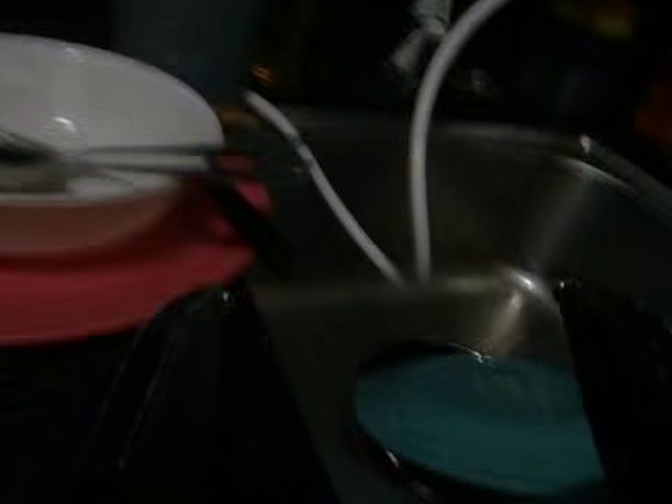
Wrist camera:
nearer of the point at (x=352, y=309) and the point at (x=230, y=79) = point at (x=230, y=79)
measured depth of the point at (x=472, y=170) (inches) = 23.3
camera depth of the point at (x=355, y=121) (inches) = 20.4
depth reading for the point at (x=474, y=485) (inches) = 12.5
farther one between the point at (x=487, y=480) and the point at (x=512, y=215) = point at (x=512, y=215)
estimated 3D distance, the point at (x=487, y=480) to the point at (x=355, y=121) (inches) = 12.8
